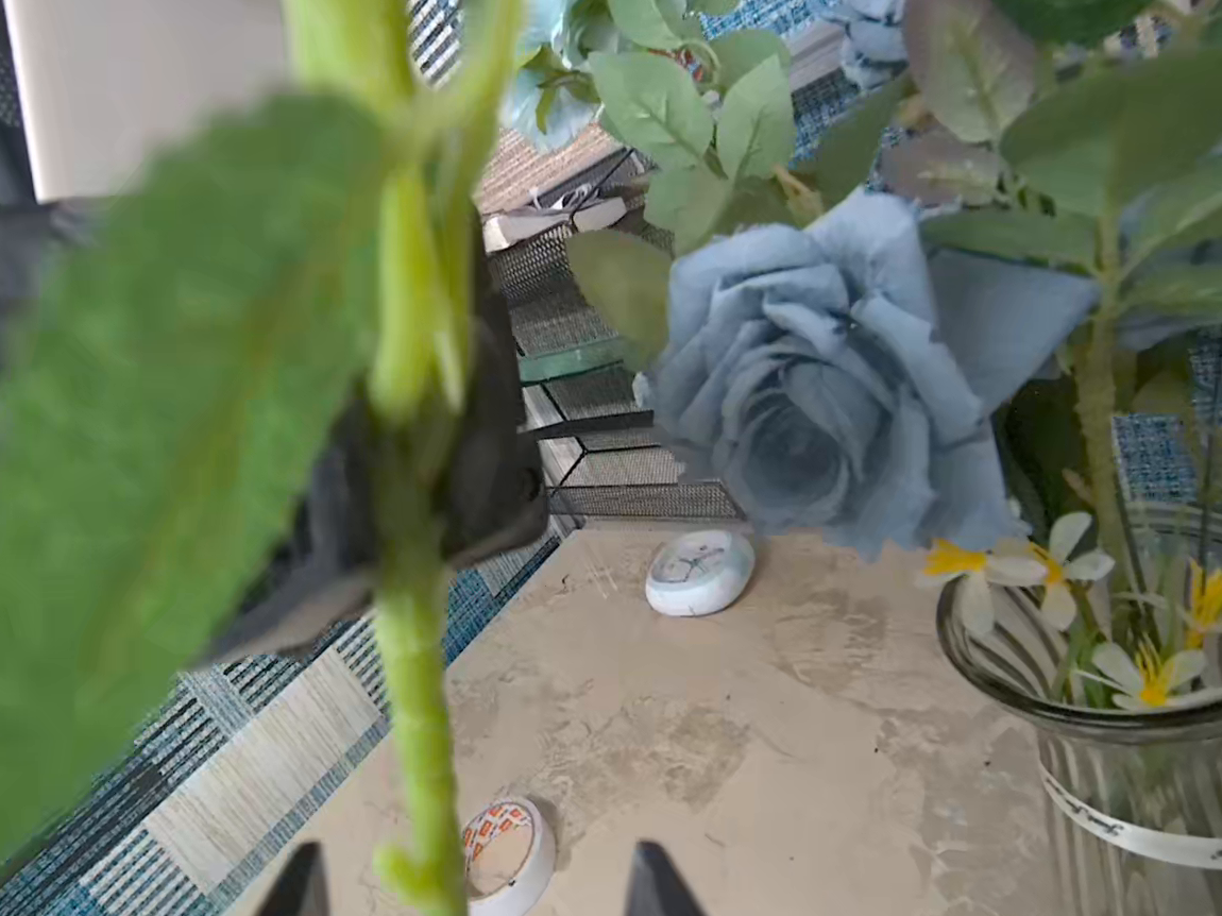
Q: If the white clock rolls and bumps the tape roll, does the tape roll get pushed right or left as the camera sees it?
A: Left
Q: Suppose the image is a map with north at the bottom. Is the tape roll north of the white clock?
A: Yes
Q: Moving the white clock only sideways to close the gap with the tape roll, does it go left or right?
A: Left
